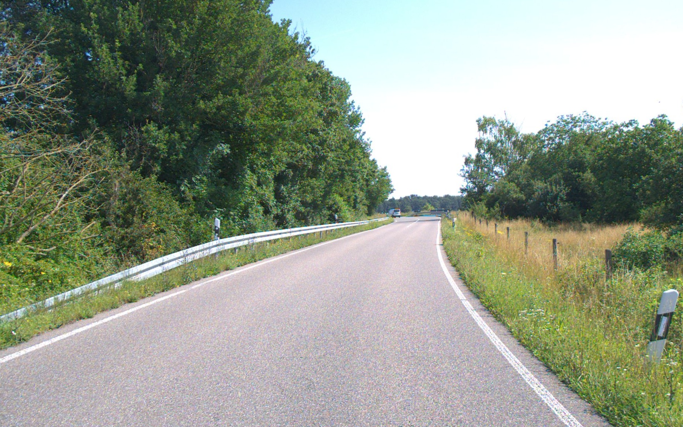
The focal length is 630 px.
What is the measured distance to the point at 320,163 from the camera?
3672 centimetres

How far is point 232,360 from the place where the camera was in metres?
6.55

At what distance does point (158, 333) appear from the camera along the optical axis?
7838 mm

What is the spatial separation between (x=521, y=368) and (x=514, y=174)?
7191 cm

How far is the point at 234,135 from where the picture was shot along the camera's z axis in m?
25.6

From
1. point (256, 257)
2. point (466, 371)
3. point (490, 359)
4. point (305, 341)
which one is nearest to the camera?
point (466, 371)

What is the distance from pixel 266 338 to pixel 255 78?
50.9 feet

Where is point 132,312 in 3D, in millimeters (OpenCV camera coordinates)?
(-3113, 1411, 9444)

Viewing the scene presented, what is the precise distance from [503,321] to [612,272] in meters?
4.28

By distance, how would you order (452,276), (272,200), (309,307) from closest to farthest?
(309,307) < (452,276) < (272,200)

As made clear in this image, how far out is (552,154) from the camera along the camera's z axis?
257ft

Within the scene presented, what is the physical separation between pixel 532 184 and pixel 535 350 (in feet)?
230

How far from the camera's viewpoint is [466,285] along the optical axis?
522 inches

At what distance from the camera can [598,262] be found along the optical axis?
1319 centimetres

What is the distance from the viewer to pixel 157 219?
18740 mm

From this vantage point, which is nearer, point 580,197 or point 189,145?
point 189,145

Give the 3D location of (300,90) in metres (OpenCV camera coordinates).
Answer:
(-1.67, -4.74, 25.66)

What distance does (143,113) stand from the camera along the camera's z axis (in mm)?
20080

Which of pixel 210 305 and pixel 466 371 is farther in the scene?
pixel 210 305

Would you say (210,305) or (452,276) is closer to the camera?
(210,305)

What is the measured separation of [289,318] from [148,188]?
11.2 metres

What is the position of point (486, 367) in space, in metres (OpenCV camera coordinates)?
(1.47, 1.49, 6.44)

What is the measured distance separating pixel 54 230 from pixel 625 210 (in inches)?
1927
